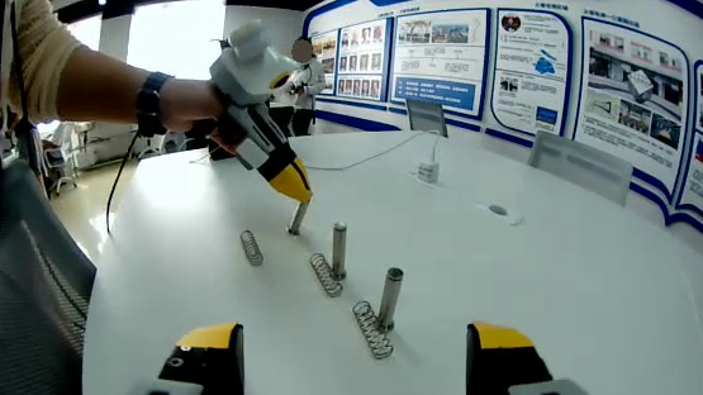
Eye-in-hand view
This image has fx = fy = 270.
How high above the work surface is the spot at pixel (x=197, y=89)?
Its height is 0.175 m.

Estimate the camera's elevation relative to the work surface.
The camera is at 0.171 m.

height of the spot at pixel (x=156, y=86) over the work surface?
It's 0.185 m up.

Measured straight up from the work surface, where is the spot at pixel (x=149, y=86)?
It's 0.186 m up.

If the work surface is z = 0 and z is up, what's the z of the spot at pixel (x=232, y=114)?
Its height is 0.147 m.

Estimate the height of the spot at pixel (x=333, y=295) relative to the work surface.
It's 0.000 m up.

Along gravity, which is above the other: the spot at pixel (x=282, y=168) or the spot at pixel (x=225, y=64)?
It's the spot at pixel (x=225, y=64).

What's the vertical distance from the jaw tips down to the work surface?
The drop is 0.064 m.

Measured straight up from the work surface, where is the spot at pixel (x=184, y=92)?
Its height is 0.174 m.

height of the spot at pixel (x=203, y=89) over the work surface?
It's 0.175 m up.

